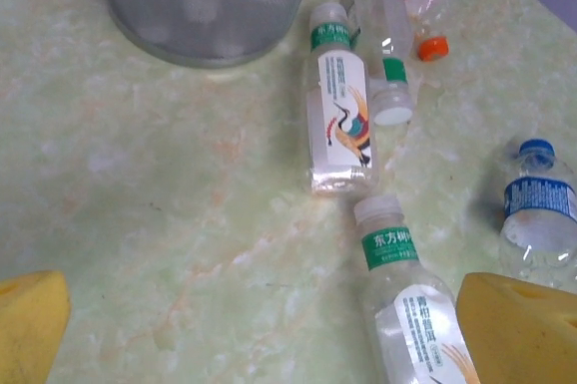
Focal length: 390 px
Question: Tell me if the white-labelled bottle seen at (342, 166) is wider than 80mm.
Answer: no

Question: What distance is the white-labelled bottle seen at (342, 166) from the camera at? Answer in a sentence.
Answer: It's roughly 317mm from the lens.

